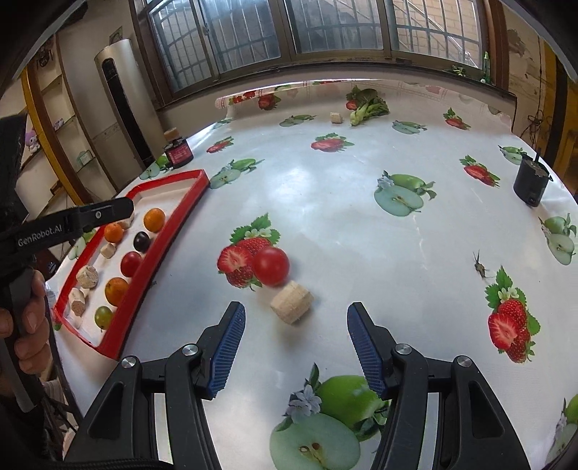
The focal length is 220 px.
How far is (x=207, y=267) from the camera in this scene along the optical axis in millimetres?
219

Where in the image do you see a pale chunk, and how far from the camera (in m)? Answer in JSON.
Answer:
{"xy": [292, 302], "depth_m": 0.154}

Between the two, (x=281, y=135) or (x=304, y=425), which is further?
(x=281, y=135)

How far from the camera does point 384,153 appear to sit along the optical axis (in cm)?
30.8

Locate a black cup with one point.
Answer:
(529, 184)

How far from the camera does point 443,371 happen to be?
0.206ft

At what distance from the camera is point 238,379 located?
0.463 ft

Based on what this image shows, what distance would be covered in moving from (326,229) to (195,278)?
144 mm

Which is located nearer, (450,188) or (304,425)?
(304,425)

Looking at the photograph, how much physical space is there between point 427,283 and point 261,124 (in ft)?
1.762

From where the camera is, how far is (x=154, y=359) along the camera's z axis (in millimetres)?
157

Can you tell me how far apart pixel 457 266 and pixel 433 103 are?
0.507 meters

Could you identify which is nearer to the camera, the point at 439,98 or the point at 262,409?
the point at 262,409

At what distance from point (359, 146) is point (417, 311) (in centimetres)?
28.6

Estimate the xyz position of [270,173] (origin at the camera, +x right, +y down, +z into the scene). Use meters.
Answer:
(-0.036, -0.112, 0.317)

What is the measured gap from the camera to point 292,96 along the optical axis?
1.727 feet

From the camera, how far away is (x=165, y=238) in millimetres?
238

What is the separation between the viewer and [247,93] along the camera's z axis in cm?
49.7

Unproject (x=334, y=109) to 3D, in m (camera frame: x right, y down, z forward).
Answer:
(0.104, -0.365, 0.493)
